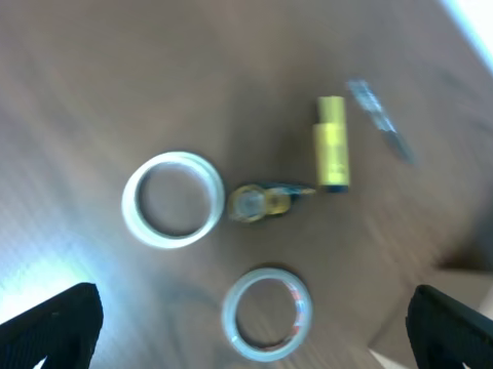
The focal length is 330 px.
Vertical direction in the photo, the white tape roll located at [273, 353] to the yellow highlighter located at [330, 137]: up.
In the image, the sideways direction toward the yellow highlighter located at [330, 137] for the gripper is right.
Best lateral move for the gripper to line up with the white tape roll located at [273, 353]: right.
